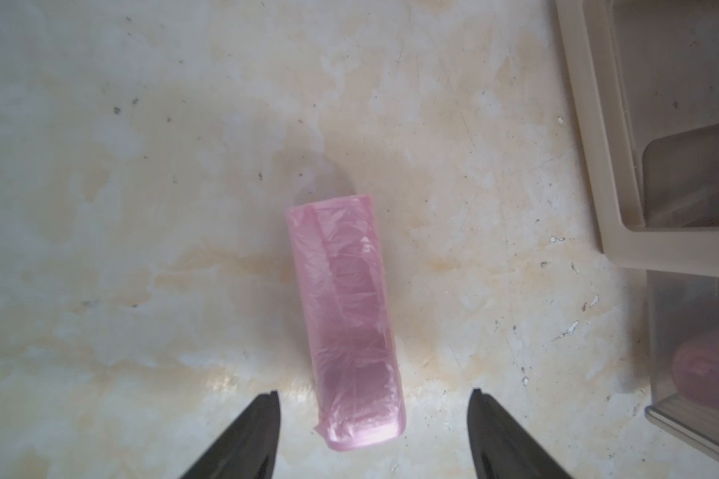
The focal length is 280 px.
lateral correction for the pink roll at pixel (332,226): Left.
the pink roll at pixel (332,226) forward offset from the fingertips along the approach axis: 34 millimetres.
